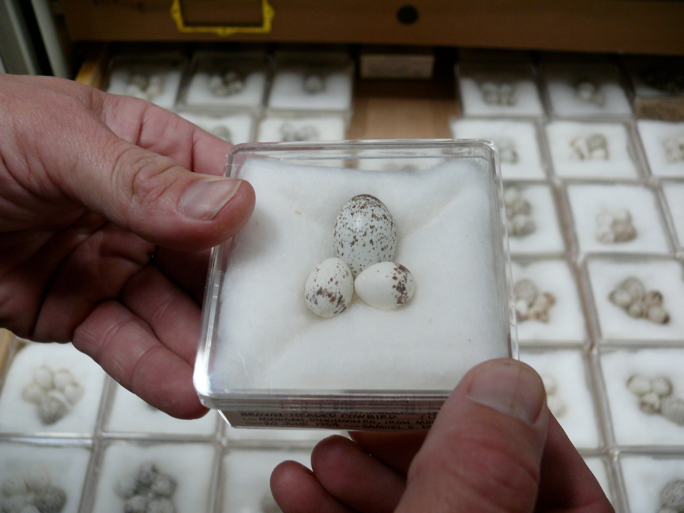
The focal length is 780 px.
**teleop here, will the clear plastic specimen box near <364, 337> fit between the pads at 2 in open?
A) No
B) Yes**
A

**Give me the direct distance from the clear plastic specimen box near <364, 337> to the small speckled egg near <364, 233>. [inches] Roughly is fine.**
1 in

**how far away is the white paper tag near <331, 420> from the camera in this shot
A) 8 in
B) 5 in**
A

